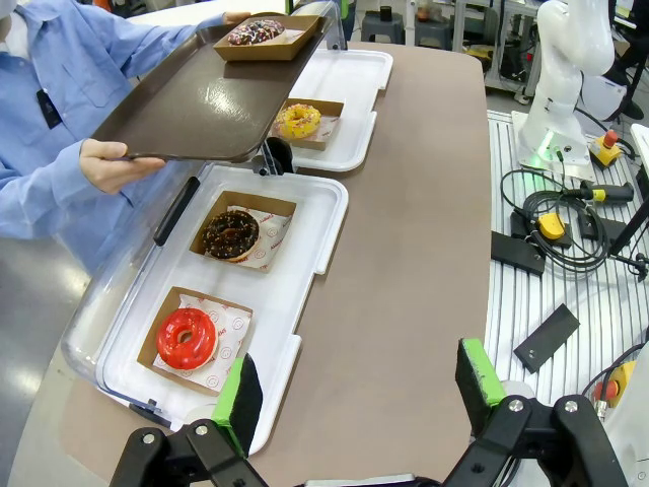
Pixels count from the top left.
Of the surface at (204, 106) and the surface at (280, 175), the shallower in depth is the surface at (204, 106).
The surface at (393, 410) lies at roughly 17.1 inches from the camera.
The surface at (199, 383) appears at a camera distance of 18.1 inches.
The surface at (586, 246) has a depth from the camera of 26.8 inches.
